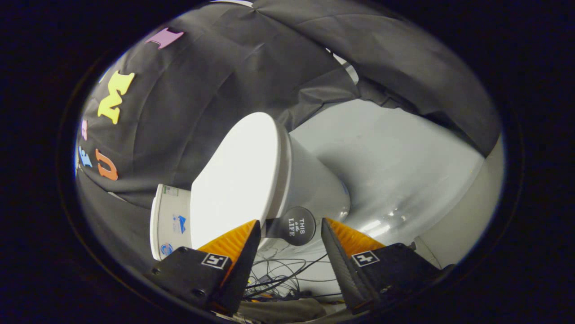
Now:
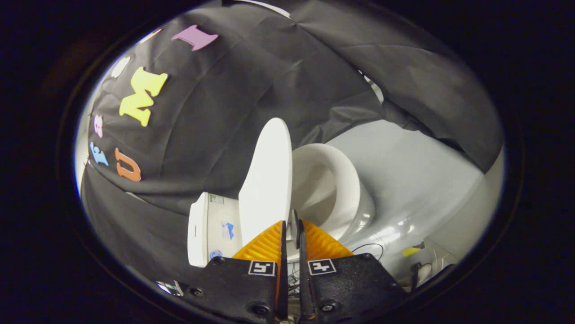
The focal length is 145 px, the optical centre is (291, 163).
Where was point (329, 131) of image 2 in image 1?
[299, 114]
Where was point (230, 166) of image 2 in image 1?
[197, 158]
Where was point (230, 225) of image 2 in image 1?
[182, 218]
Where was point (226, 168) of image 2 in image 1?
[193, 161]
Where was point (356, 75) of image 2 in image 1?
[323, 53]
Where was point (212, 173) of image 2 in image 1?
[180, 166]
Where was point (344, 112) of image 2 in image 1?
[314, 93]
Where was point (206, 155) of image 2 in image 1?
[173, 148]
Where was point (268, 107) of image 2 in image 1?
[230, 93]
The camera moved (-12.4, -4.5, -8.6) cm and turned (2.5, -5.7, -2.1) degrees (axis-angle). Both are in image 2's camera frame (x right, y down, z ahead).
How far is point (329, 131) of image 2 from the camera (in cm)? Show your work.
Same point in image 1: (299, 114)
Lens distortion: too large to triangulate
Depth ≈ 97.8 cm
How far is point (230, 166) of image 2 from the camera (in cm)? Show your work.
Same point in image 1: (197, 158)
Lens distortion: too large to triangulate
Depth ≈ 103.9 cm
